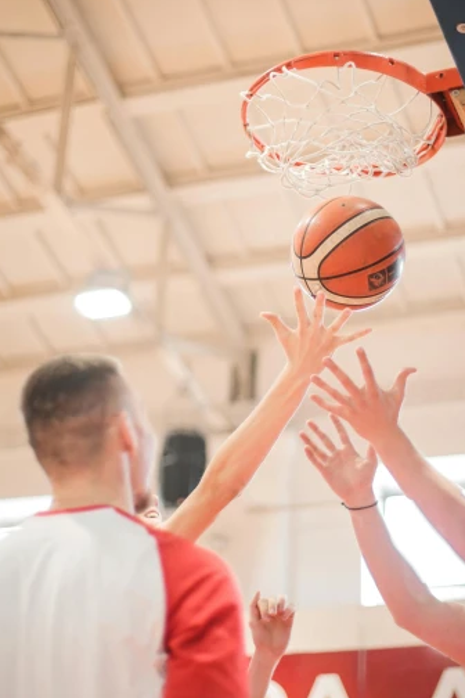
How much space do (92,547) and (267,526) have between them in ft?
34.6

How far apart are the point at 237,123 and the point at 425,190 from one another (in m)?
2.04

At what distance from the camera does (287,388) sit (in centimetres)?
324

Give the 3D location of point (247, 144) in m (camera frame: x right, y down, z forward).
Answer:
(0.14, -2.03, 11.51)

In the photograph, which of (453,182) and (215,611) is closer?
(215,611)

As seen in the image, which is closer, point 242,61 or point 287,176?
point 287,176

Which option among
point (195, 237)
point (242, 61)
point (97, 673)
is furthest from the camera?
point (195, 237)

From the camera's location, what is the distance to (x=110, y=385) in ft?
8.15

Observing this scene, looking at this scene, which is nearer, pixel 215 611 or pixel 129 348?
pixel 215 611

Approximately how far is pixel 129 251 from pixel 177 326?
1.30 m

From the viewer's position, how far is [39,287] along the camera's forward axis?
1351 centimetres

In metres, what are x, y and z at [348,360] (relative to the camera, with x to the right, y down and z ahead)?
(1.34, 0.14, 13.48)

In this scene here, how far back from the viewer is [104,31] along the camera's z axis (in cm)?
1061

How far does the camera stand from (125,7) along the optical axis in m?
10.4

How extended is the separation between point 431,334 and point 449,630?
9320mm

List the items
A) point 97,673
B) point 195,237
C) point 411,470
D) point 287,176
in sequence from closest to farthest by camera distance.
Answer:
point 97,673 → point 411,470 → point 287,176 → point 195,237

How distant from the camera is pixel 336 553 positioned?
12391 millimetres

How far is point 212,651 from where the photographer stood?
2.13 m

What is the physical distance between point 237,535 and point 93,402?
10.5 meters

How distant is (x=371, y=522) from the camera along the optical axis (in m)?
3.94

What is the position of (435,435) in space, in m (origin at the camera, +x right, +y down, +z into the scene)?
(2.19, 0.93, 12.53)

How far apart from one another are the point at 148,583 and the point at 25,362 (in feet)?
41.1

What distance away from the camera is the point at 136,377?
46.8 ft
